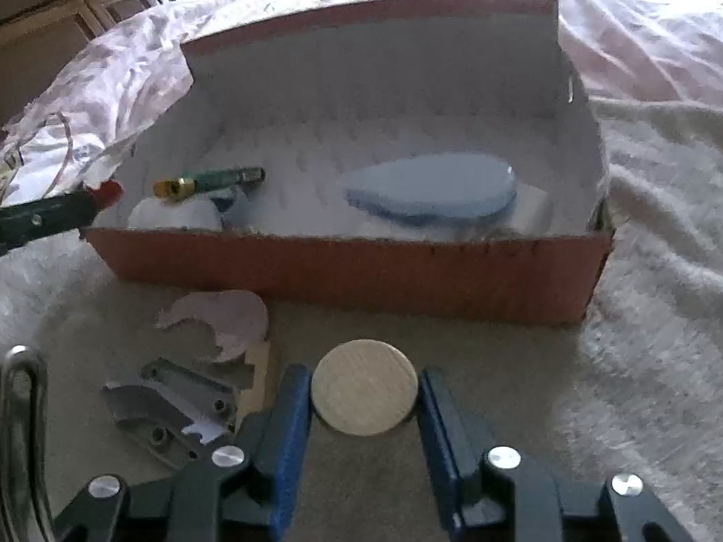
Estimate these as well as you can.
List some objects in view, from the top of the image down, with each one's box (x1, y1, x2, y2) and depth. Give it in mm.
- light blue plastic object: [342, 153, 518, 221], 171 mm
- small wooden block: [235, 341, 278, 429], 174 mm

